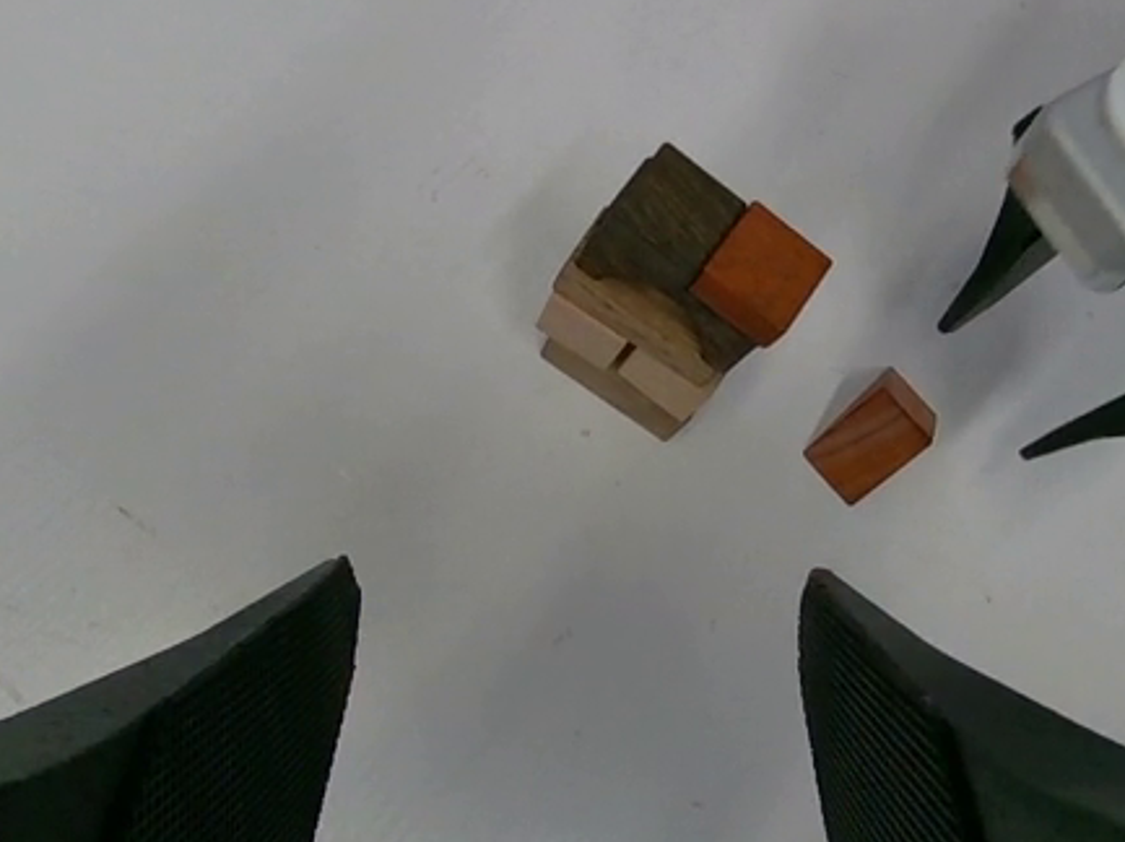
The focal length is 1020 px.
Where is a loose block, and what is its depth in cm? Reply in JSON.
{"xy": [869, 435], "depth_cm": 39.9}
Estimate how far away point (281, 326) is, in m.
0.370
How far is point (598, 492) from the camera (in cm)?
38.5
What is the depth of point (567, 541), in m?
0.378
